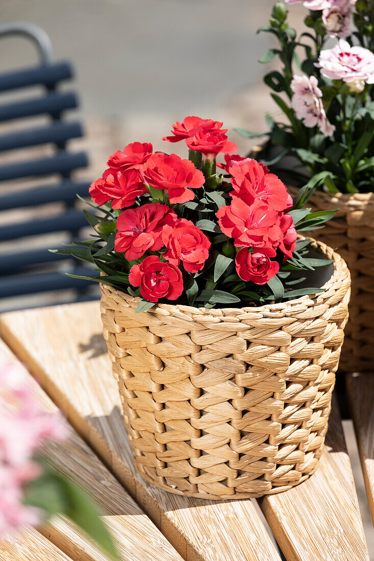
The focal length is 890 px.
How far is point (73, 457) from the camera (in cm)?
68.6
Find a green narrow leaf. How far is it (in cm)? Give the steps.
Pixel: (217, 297)
Edges: (197, 296), (240, 299)
Size in the image = sqrt((240 - 197)**2 + (299 - 296)**2) = 43 px
Physical size ~ 2.8 cm
Distance from the camera = focal length * physical size / size in the image = 890 * 2.8 / 43 = 58.0 cm
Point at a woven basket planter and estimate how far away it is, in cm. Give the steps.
Pixel: (227, 388)
Edges: (126, 415), (337, 359)
Size in the image = sqrt((337 - 126)**2 + (415 - 359)**2) = 218 px
Physical size ~ 14.6 cm
Distance from the camera = focal length * physical size / size in the image = 890 * 14.6 / 218 = 59.6 cm
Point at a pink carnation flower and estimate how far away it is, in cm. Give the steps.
Pixel: (310, 104)
Edges: (296, 76), (325, 135)
Size in the image = sqrt((325 - 296)**2 + (135 - 76)**2) = 66 px
Physical size ~ 5.3 cm
Distance from the camera = focal length * physical size / size in the image = 890 * 5.3 / 66 = 71.5 cm
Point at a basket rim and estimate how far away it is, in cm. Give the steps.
Pixel: (255, 309)
Edges: (101, 292), (349, 278)
Size in the image = sqrt((349 - 101)**2 + (292 - 278)**2) = 248 px
Physical size ~ 15.9 cm
Distance from the camera = focal length * physical size / size in the image = 890 * 15.9 / 248 = 57.1 cm
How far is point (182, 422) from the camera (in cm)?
60.2
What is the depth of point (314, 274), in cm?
65.2
